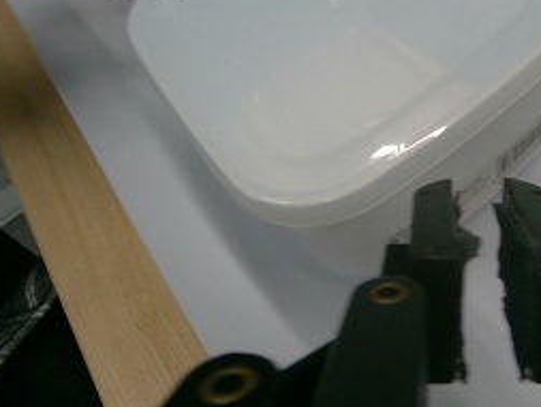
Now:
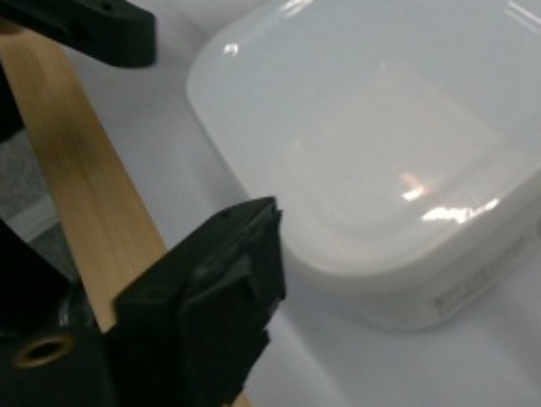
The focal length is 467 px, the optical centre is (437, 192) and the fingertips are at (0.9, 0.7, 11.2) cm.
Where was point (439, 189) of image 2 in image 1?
[385, 120]
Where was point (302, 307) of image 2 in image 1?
[256, 249]
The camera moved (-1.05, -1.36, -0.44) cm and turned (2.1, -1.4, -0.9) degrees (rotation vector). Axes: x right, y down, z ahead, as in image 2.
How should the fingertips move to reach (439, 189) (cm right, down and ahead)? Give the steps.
Match in image 1: (385, 120)
Lens distortion: small
Without the rotation = (385, 120) rotated by (-2.1, 1.4, 0.9) degrees = (398, 137)
Disparity in y = 137 - 189 = -52 px
Pixels from centre = 137 - 192 = -55 px
Depth = (focal length × move down - pixels from centre × move ahead) / disparity = (467 × (-1.36) - (-55) × (-0.44)) / (-52) = (-635.12 - 24.2) / (-52) = -659.32 / (-52) = 12.7 cm
Right of the camera = (x - centre x) × depth / focal length = (439 - 437) × 12.7 / 467 = 0.1 cm
Down from the camera = (y - centre y) × depth / focal length = (189 - 192) × 12.7 / 467 = -0.1 cm
Offset = (right, down, depth) - fingertips = (0.1, -0.1, 12.7) - (0.9, 0.7, 11.2) = (-0.8, -0.8, 1.5) cm
Between the fingers? no
